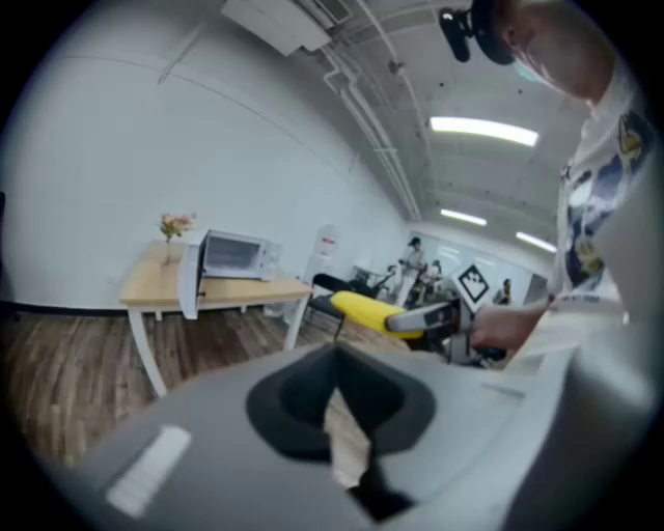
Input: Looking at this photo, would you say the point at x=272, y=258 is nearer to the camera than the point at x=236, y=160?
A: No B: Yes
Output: B
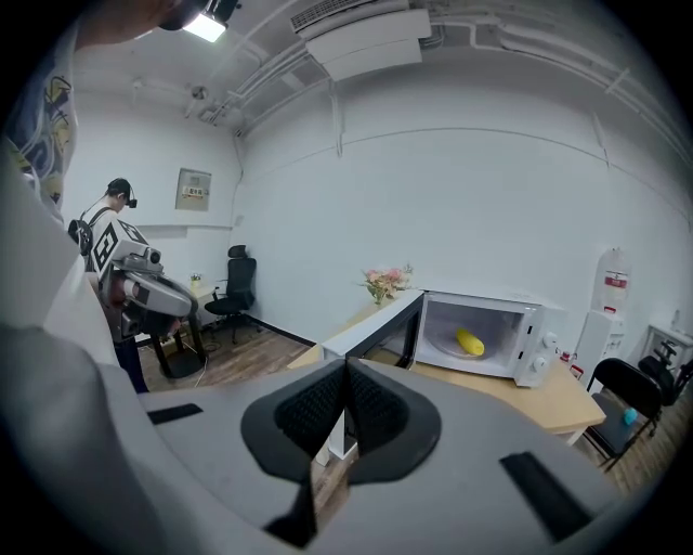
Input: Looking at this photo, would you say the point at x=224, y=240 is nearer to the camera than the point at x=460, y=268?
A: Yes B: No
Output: B
